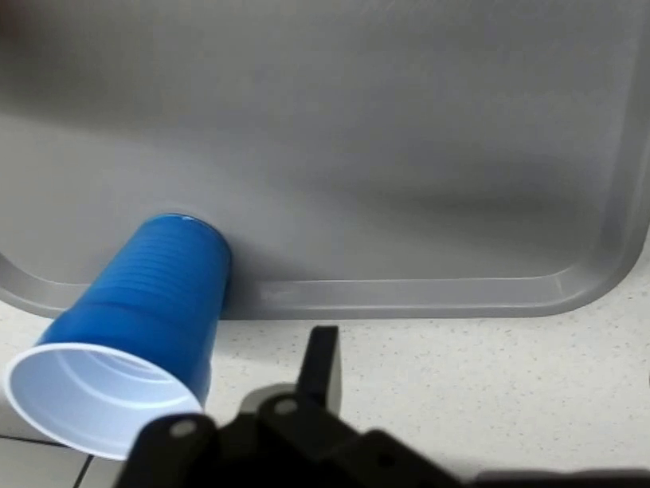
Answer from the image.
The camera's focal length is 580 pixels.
**Question:** Looking at the picture, what's the actual width of the blue cup? No need to be exact.
**Answer:** 8 cm

**Question:** How long is the blue cup, as best you can tell? No need to be exact.
**Answer:** 13 cm

**Question:** How much distance separates the camera from the blue cup? No need to be exact.
**Answer:** 32 cm

